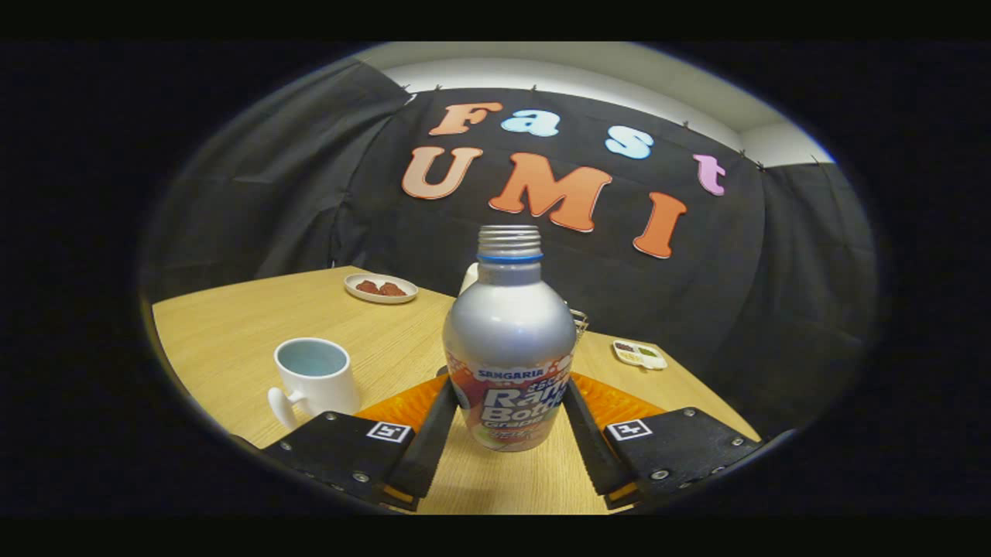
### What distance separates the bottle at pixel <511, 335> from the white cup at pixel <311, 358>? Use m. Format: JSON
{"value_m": 0.247}

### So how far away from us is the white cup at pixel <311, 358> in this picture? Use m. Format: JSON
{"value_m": 0.200}

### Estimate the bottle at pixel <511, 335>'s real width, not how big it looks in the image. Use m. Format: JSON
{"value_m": 0.062}

